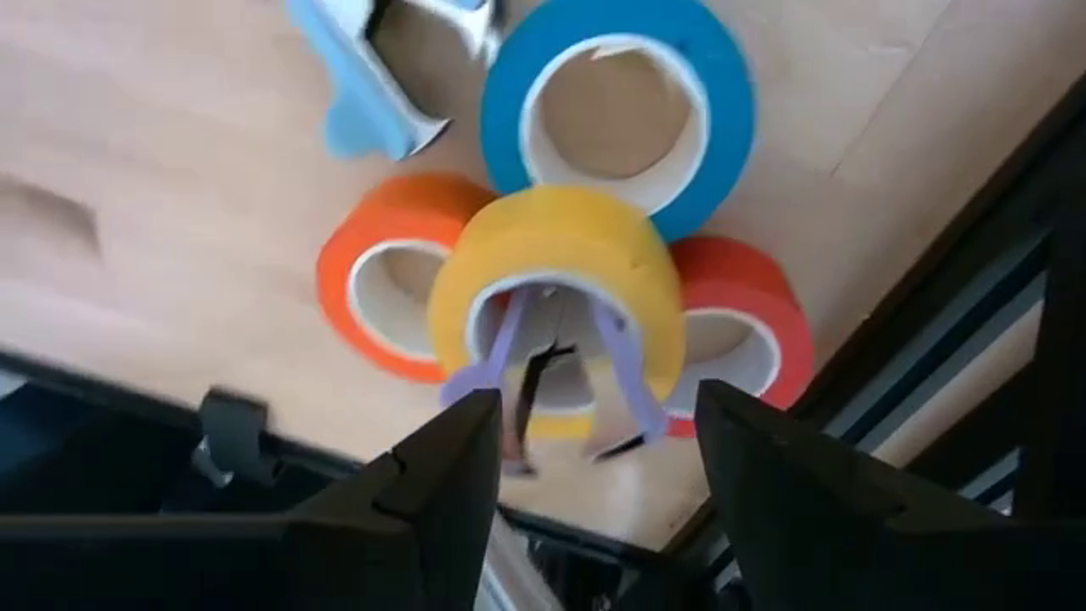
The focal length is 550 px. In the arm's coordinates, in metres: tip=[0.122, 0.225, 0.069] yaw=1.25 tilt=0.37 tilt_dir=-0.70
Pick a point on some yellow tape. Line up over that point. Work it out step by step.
Yellow tape: pixel (557, 306)
Where the gripper would land: (601, 365)
Error right in the image ≈ -0.012 m
Error up in the image ≈ 0.003 m
Image right, in the arm's axes = (cos(yaw), sin(yaw)) = (cos(1.25), sin(1.25)) = (0.315, 0.949)
Image up, in the arm's axes = (-sin(yaw), cos(yaw)) = (-0.949, 0.315)
Move = error right * image right + error up * image up = -0.012 * (0.315, 0.949) + 0.003 * (-0.949, 0.315) = (-0.007, -0.010) m
Goal = tip + move = (0.122, 0.225) + (-0.007, -0.010) = (0.115, 0.215) m
Distance to move = sqrt((-0.007)^2 + (-0.010)^2) = 0.012 m
Lined up before moving (within 0.02 m)? 0.012 < 0.02, so yes
